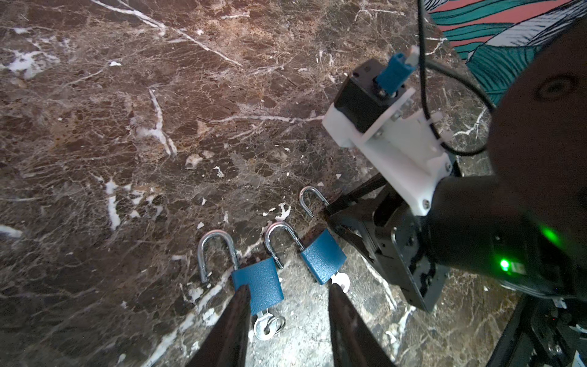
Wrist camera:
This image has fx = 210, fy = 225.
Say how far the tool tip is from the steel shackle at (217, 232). 10.4 cm in a straight line.
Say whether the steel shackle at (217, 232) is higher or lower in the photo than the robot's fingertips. In the photo, the steel shackle at (217, 232) appears higher than the robot's fingertips.
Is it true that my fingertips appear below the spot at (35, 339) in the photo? No.
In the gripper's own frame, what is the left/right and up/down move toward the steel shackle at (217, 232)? You'd move 5.9 cm to the left and 3.3 cm down.
